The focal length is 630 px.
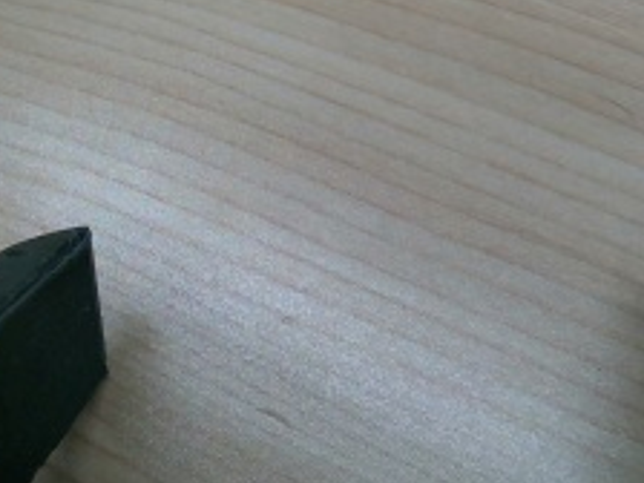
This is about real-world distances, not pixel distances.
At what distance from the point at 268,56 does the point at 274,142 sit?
0.067ft

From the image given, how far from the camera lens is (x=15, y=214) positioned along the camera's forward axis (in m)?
0.111

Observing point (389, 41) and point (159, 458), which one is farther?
point (389, 41)

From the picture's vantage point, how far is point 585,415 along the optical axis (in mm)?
94

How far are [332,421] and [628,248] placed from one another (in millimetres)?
57

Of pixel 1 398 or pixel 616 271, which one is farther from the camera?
pixel 616 271

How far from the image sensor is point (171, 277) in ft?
0.345

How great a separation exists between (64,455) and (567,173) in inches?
3.72

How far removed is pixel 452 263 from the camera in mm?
105

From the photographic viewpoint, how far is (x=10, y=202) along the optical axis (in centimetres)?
11.2

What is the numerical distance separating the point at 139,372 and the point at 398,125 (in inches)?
2.45

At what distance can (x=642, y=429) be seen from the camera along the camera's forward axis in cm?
9.3

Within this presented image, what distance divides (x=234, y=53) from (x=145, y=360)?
6.2 centimetres

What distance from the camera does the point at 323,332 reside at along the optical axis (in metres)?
0.101

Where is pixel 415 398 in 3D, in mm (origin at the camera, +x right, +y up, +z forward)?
(14, -24, 96)

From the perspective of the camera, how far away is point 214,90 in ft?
0.395

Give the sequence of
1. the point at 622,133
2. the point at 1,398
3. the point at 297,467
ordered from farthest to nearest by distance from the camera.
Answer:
the point at 622,133, the point at 297,467, the point at 1,398

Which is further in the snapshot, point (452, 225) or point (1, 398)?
point (452, 225)

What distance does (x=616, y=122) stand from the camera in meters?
0.115

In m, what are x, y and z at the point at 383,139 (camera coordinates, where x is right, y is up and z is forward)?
(0.011, 0.019, 0.115)

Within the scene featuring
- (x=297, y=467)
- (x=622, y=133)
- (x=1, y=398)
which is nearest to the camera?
(x=1, y=398)

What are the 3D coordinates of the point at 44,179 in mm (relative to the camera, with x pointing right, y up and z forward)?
(-50, 11, 113)

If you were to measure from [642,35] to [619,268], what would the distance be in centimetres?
5.2
